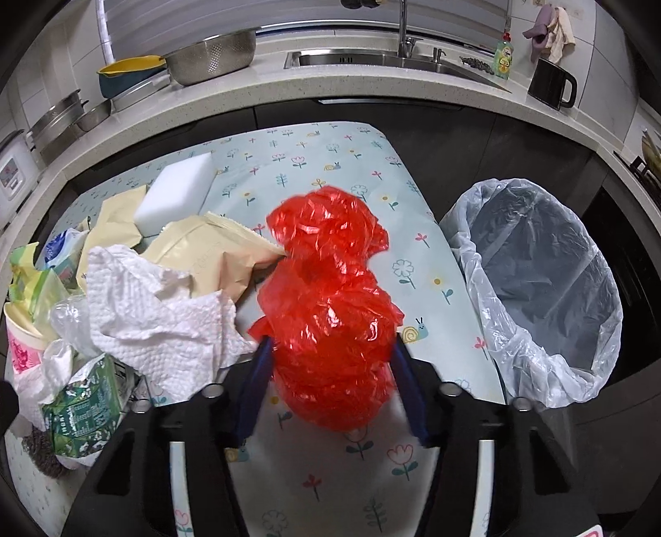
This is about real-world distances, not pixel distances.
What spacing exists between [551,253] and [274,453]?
1.306 feet

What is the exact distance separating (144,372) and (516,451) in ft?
0.562

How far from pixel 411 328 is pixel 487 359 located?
59 mm

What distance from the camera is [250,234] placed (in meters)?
0.171

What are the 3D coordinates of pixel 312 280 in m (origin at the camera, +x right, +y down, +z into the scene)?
(-0.009, 0.001, 0.116)

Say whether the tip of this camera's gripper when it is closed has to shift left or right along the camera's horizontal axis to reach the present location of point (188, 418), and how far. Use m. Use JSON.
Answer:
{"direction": "left", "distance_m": 0.045}

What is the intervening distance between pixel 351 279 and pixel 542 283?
1.178ft

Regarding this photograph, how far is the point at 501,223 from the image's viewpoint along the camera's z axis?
0.952 feet

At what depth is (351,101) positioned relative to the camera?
0.365 m

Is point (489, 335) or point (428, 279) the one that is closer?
point (489, 335)

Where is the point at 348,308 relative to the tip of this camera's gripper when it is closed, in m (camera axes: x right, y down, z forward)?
(0.005, -0.024, -0.025)

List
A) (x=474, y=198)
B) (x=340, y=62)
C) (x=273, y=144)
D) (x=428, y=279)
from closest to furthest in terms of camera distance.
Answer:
(x=428, y=279) → (x=474, y=198) → (x=273, y=144) → (x=340, y=62)

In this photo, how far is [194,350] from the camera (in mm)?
123

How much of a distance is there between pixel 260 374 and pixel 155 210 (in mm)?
205

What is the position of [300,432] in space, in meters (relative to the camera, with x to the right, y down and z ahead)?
(-0.018, 0.087, 0.126)

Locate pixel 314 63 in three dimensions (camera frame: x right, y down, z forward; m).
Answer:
(-0.058, -0.708, 0.621)

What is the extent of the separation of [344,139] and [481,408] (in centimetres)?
32.8

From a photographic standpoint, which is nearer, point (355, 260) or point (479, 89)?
point (355, 260)

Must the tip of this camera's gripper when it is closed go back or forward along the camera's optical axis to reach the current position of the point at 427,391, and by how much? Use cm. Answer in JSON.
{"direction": "back", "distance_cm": 5.3}

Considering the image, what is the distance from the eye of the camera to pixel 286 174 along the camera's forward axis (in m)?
0.257

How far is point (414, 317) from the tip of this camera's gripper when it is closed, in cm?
6.4

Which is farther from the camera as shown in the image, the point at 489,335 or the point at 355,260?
the point at 489,335

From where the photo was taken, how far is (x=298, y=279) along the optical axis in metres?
0.119

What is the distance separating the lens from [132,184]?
293mm

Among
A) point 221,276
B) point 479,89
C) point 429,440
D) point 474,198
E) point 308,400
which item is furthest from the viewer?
point 479,89

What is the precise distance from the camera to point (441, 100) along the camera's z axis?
0.369m

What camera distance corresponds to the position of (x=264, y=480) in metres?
0.108
